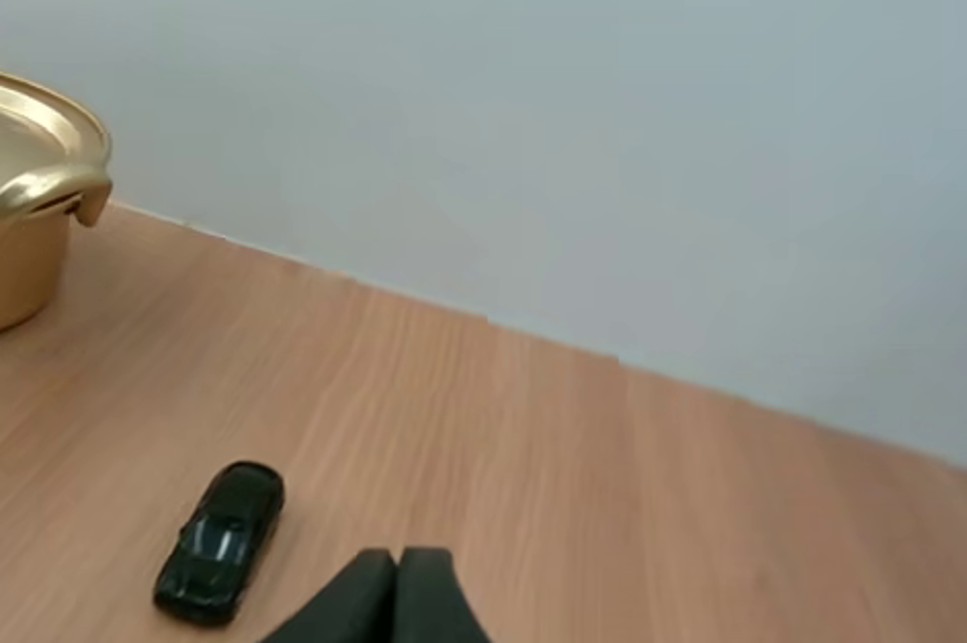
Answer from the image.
Query: To be centred horizontally in the shot, must the car move to the right or to the left?
Result: right
Query: Is the car less wide than 0.05 m? Answer yes or no.
Result: yes
